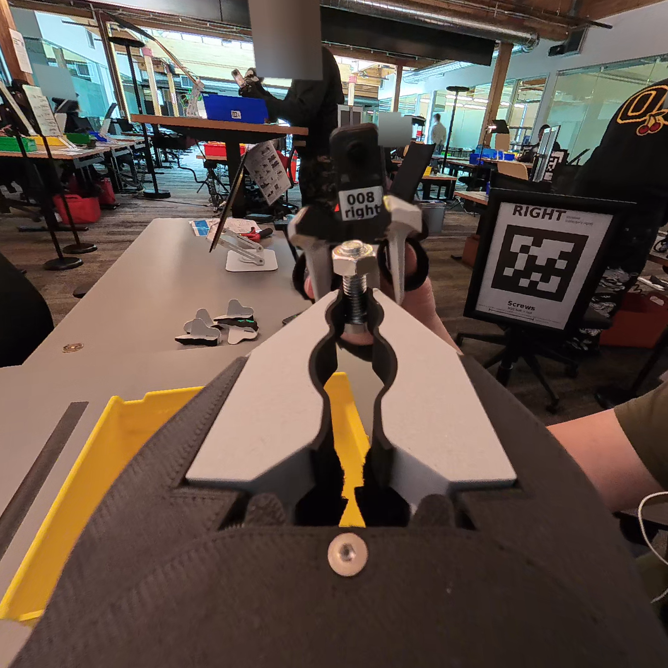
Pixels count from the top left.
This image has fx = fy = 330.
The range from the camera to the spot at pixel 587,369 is 186.5 centimeters.
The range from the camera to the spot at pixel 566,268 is 65.5 centimeters.
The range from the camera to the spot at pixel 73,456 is 46.4 centimeters.
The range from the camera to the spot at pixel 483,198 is 273.5 centimeters.
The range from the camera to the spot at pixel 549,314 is 72.1 centimeters.
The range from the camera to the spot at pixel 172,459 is 7.2 centimeters.
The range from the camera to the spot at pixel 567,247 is 63.4 centimeters.
